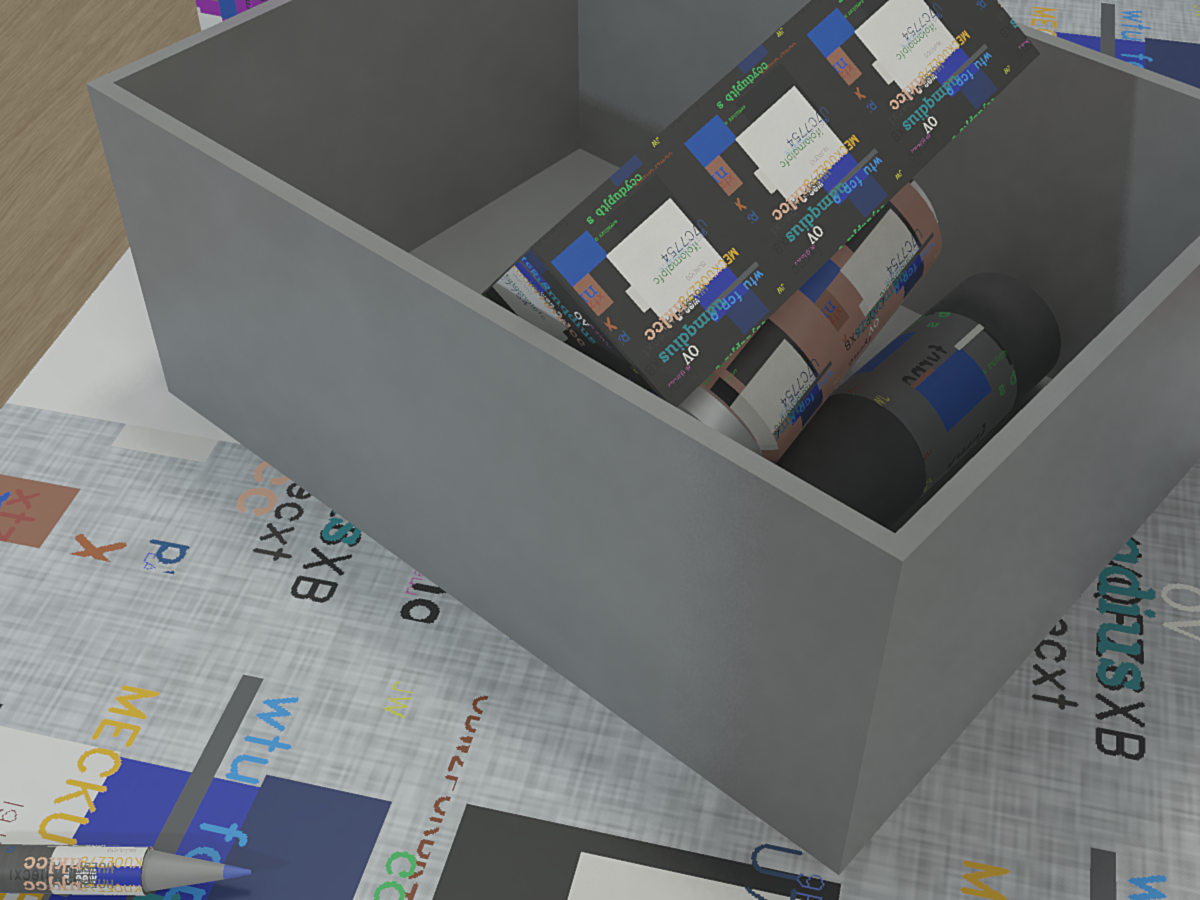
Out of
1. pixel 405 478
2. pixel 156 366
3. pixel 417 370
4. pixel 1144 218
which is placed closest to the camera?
pixel 417 370

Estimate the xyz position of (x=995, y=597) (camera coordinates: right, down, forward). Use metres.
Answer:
(0.140, 0.052, 0.531)

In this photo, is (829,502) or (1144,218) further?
(1144,218)

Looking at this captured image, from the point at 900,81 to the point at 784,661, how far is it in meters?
0.216

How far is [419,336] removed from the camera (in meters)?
0.547

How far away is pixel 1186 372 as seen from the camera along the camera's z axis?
597 mm

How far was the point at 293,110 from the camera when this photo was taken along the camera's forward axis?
0.705m

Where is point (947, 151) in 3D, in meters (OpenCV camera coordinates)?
(0.164, -0.141, 0.710)

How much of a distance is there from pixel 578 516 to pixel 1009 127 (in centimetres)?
29.3

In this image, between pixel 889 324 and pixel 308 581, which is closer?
pixel 308 581

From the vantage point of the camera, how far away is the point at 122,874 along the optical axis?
0.531m

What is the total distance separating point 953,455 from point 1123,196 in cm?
13.6

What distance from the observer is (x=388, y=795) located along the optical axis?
0.572m

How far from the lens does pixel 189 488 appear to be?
69.1 cm

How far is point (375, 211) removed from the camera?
2.563 ft

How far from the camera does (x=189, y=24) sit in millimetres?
2903

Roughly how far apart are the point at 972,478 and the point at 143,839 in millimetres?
330
